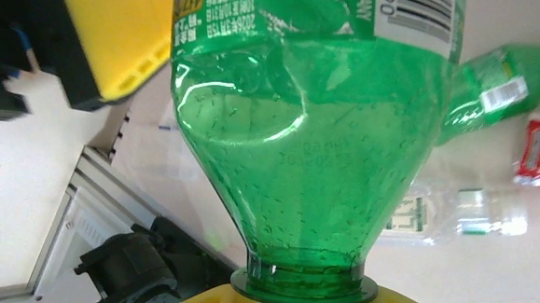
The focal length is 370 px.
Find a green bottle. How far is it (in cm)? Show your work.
Position in the image: (505, 83)
Edges: (501, 48), (525, 112)
Size in pixels = √((525 - 501)² + (112 - 48)²) = 68 px
Real size ≈ 5.7 cm
Depth = focal length · real size / size in pixels = 370 · 5.7 / 68 = 31.0 cm
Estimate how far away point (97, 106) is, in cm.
17.3
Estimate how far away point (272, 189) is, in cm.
7.2
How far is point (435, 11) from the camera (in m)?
0.07
